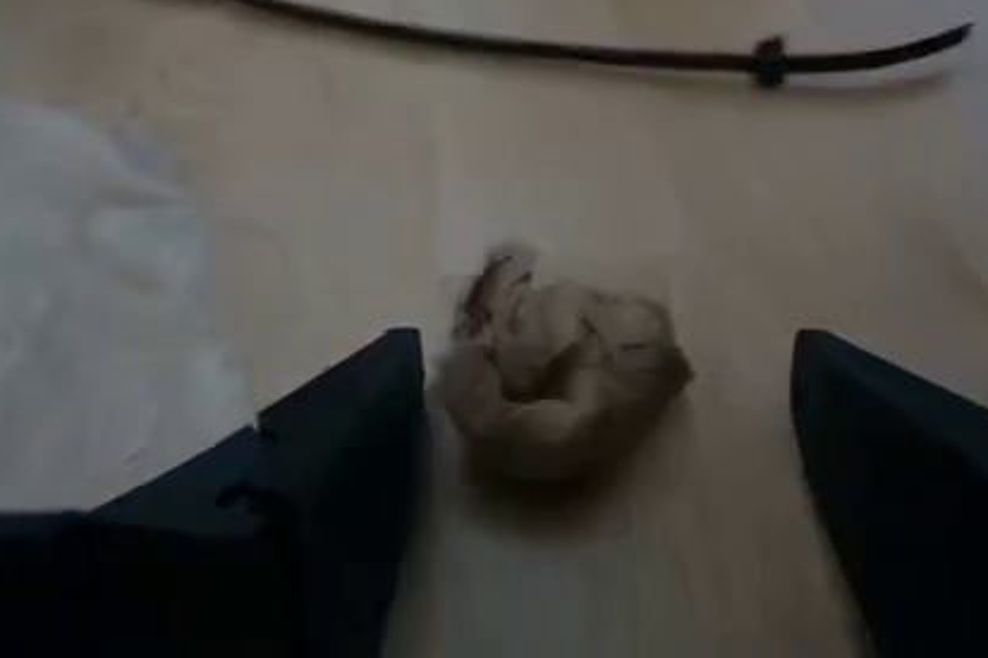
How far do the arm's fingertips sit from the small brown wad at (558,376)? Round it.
The gap is 2 centimetres.

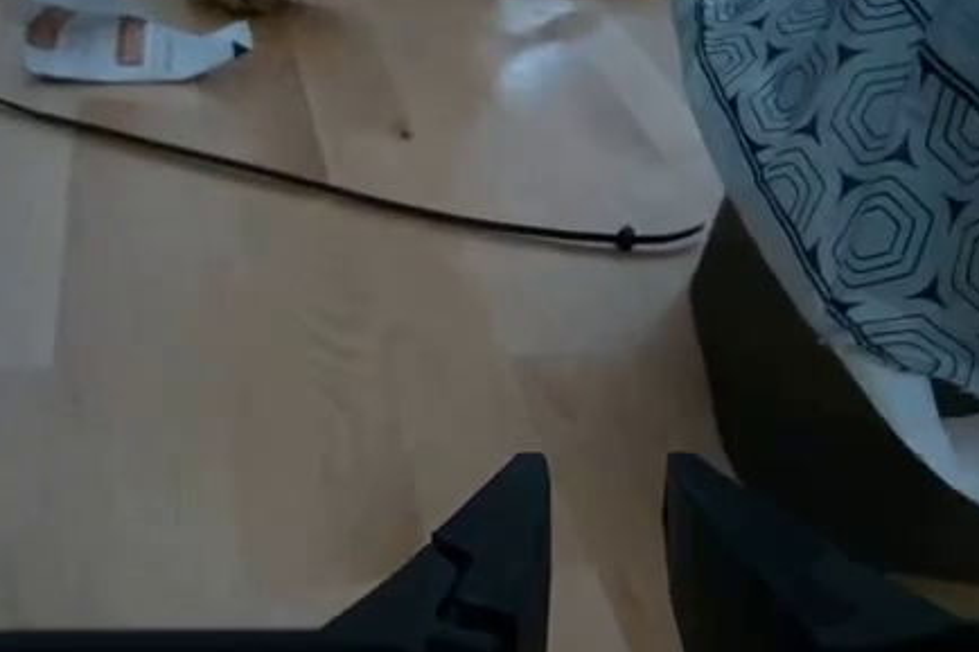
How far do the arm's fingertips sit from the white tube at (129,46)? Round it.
The gap is 29 centimetres.

